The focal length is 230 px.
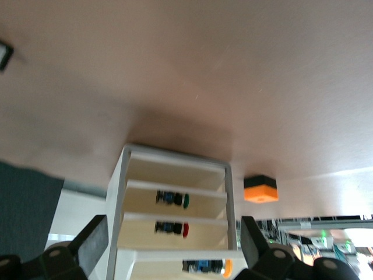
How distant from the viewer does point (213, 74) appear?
12.07 inches

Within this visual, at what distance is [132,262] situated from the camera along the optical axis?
285mm

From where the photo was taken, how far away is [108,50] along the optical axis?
279 mm

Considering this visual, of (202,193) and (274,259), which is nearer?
(274,259)

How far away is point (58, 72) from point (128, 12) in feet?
0.51

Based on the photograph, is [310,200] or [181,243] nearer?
[181,243]

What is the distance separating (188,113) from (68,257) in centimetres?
31.6

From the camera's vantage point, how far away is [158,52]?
278 mm

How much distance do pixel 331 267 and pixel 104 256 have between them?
0.45 metres

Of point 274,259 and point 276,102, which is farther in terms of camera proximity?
point 276,102

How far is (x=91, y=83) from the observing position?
33.6 centimetres

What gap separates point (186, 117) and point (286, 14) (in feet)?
0.74

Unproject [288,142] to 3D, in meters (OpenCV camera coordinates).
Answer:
(0.212, 0.000, 0.478)

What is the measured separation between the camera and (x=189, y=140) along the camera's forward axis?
493 millimetres

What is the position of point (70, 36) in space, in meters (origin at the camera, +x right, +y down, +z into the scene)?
(-0.138, -0.124, 0.261)

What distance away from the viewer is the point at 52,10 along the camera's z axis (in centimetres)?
23.5

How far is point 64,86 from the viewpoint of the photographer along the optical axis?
1.134ft
